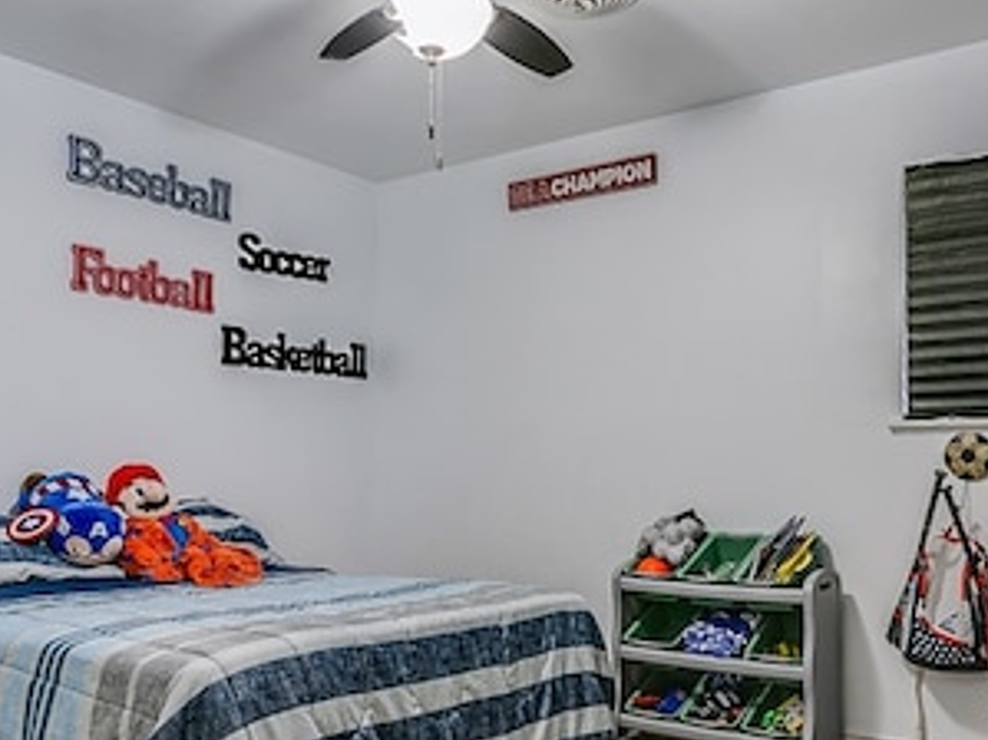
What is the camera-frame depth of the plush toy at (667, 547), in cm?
375.4
